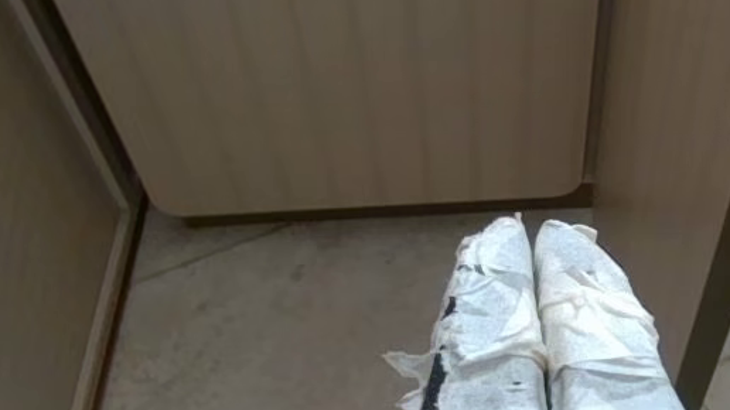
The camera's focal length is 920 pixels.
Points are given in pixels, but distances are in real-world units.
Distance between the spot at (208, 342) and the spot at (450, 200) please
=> About 0.270 m.
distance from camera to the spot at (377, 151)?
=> Looks like 0.857 m.
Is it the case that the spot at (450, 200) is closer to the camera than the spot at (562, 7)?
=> no
